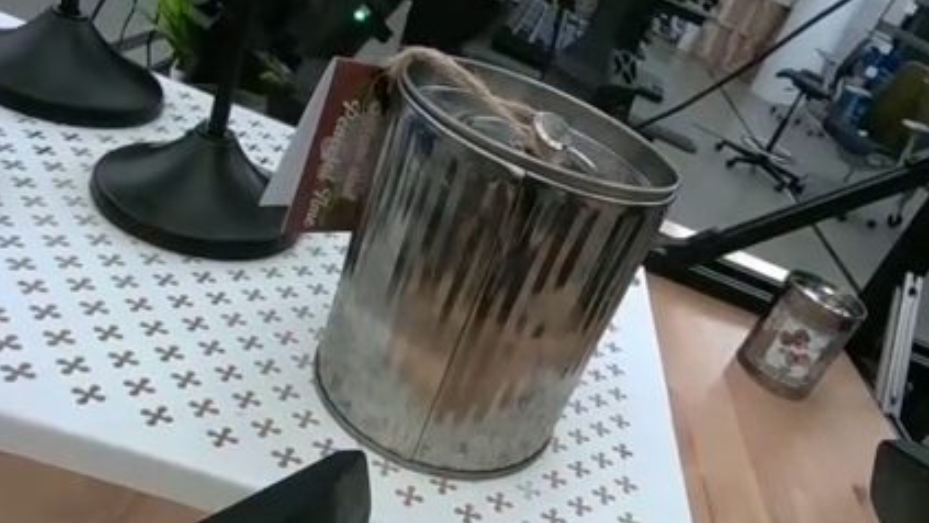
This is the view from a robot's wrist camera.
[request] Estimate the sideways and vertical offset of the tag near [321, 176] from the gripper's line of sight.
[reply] left 2.8 inches and up 1.3 inches
